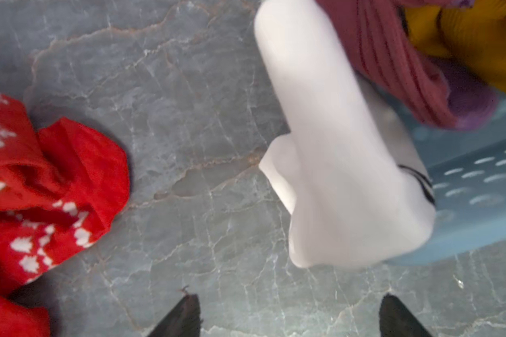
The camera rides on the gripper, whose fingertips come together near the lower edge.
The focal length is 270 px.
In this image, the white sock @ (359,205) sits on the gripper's right.
